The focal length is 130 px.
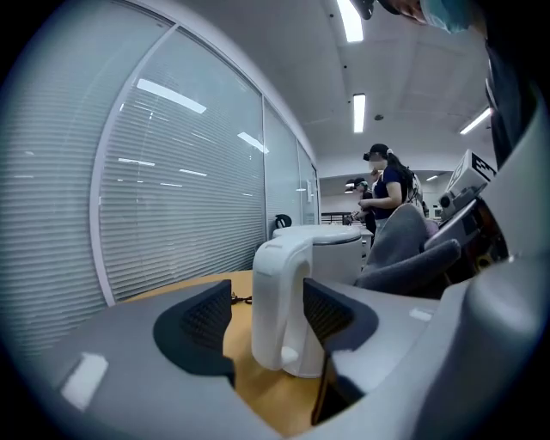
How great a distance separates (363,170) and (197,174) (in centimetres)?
472.5

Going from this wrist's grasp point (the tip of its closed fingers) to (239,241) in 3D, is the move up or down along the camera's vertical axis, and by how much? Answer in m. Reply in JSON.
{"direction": "down", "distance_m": 0.100}

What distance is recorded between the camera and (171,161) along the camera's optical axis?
1.556 feet

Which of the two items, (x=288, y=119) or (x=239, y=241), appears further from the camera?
(x=288, y=119)

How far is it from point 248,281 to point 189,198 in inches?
19.23

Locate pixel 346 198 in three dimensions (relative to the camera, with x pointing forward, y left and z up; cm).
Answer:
(421.0, -256.7, 70.7)

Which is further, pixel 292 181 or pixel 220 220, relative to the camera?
pixel 292 181

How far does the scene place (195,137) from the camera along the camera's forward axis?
0.569m

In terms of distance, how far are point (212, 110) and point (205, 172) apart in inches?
17.11

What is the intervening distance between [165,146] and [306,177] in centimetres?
251.5

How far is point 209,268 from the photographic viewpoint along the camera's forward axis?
650 millimetres

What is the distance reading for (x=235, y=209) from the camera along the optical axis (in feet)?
2.769

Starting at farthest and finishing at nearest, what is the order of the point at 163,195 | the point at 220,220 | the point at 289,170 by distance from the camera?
the point at 289,170
the point at 220,220
the point at 163,195

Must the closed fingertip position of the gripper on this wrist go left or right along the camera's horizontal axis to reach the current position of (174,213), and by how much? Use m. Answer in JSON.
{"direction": "left", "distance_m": 0.455}

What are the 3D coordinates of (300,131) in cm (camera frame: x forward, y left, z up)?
(240.4, -55.2, 183.4)

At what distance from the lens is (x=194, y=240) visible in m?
0.586

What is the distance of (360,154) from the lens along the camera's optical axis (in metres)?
3.632

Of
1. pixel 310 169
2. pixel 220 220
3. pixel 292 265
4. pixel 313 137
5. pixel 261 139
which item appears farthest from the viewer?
pixel 313 137

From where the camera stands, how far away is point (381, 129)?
8.657ft

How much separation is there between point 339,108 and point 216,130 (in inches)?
128.25

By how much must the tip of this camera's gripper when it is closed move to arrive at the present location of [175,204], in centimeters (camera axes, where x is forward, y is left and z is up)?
(39.6, 45.4, 11.7)

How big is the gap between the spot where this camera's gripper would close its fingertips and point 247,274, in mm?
578

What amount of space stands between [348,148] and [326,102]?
201.3 cm

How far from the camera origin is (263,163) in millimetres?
1154

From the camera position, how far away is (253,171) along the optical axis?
1032mm

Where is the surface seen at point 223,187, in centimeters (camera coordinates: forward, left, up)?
(75.4, 31.3, 19.2)
